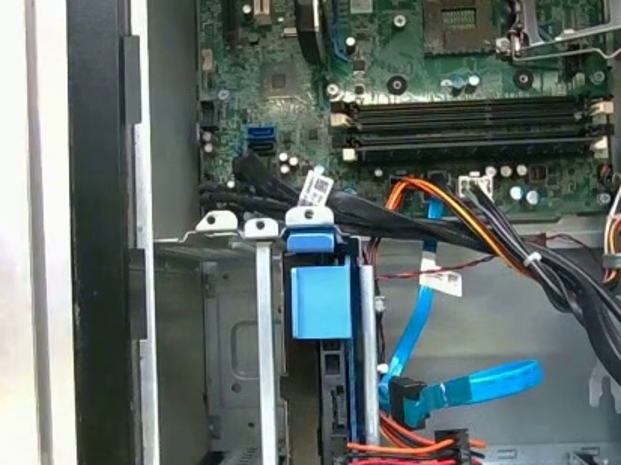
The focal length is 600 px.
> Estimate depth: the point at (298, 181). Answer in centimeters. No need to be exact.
roughly 36 centimeters
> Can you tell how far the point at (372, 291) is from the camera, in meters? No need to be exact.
roughly 0.23 meters
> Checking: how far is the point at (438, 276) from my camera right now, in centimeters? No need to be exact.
roughly 30 centimeters
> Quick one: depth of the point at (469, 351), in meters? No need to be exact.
roughly 0.36 meters
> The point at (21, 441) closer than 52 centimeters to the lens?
yes
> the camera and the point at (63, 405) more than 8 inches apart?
yes
